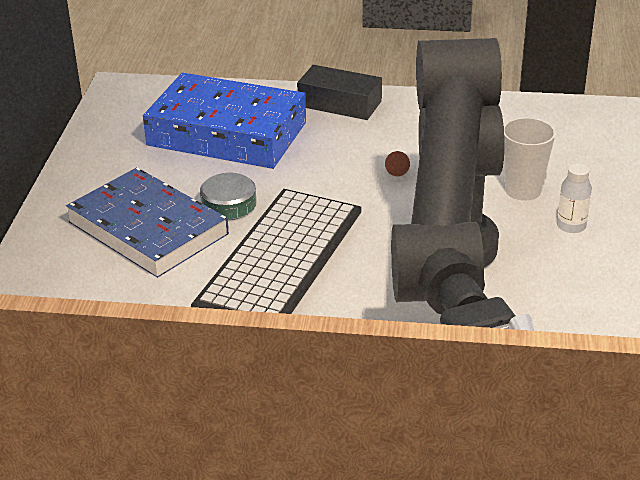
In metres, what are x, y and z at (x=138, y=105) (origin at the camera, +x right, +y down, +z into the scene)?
(-0.316, -0.234, 2.100)

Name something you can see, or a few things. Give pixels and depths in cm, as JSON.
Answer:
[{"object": "book", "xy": [147, 221], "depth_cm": 177.0}, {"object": "can", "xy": [229, 194], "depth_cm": 181.5}]

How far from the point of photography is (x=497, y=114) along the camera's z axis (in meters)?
1.608

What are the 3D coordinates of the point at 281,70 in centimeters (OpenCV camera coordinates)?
(-12.1, -53.2, 379.1)

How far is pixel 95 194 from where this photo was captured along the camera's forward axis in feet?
6.000

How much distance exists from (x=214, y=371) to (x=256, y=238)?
2.298 feet

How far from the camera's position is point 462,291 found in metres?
1.395

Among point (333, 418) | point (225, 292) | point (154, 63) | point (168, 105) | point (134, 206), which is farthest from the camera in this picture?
point (154, 63)

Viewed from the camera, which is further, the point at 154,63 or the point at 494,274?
the point at 154,63

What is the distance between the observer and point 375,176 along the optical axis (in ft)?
6.265

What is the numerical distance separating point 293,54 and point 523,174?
2.154m

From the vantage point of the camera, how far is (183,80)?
6.720 feet

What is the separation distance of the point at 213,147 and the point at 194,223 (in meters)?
0.223

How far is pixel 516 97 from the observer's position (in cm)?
210.0

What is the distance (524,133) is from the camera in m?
1.849

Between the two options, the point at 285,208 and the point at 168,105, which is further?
the point at 168,105

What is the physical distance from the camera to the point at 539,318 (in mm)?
1627

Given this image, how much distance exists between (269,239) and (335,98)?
392mm
